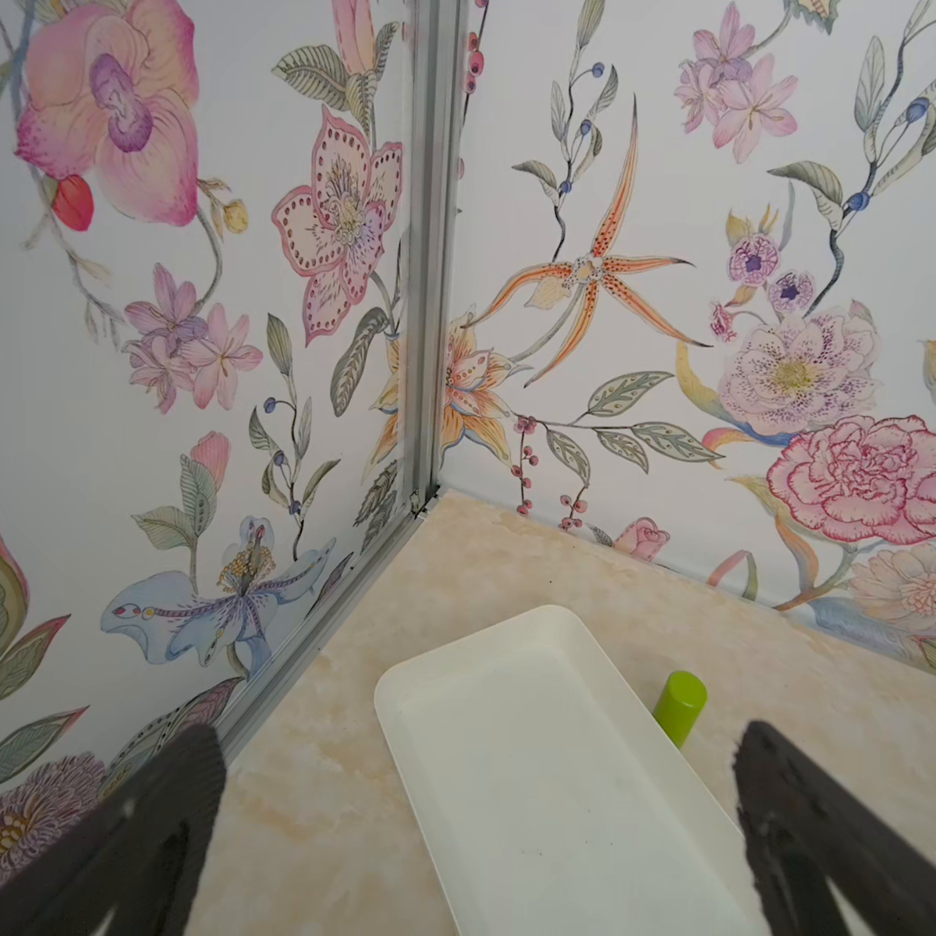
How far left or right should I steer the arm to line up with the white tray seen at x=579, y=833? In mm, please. 68 mm right
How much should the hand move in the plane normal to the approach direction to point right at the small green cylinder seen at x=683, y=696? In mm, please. 152 mm right, 241 mm down
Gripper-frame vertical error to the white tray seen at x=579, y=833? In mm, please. 296 mm down
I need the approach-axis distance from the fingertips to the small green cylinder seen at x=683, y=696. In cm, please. 21.3 cm
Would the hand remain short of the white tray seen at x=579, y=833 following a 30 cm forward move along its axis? no
